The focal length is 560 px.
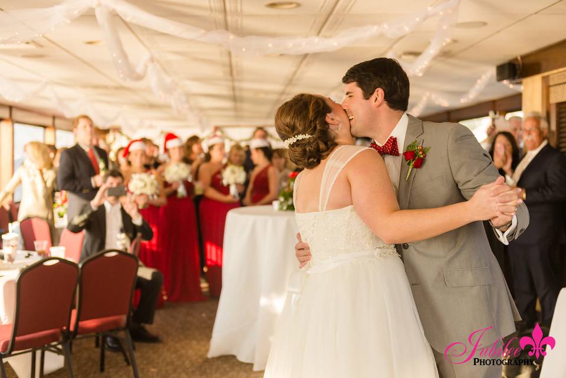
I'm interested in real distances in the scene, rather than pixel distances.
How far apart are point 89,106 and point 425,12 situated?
8975mm

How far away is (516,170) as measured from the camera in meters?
5.16

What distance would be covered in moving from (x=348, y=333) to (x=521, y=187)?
3.52 meters

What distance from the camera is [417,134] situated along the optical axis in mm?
1986

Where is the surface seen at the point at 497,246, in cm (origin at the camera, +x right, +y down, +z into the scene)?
(188, 50, 494)

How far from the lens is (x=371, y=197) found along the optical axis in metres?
1.80

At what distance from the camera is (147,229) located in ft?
15.9

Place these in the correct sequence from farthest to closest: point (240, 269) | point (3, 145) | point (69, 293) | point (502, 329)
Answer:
point (3, 145), point (240, 269), point (69, 293), point (502, 329)

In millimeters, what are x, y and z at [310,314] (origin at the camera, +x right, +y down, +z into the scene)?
(99, 451, 2029)

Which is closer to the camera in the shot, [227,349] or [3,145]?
[227,349]

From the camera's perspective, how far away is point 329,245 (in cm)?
204

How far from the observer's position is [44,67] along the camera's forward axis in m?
8.77

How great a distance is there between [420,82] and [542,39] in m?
3.86

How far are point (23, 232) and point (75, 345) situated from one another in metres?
1.32

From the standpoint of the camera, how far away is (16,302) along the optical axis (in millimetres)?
3160

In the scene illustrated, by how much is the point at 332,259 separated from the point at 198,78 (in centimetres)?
835

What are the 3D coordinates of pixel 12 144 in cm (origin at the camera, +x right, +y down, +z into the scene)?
(-612, -101, 1273)

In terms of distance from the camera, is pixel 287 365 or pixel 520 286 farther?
pixel 520 286

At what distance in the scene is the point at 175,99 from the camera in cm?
919

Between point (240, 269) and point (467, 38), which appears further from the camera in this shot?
point (467, 38)

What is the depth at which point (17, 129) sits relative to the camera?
1397 centimetres

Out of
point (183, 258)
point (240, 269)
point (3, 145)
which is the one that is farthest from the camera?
point (3, 145)

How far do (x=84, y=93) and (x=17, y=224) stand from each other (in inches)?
278
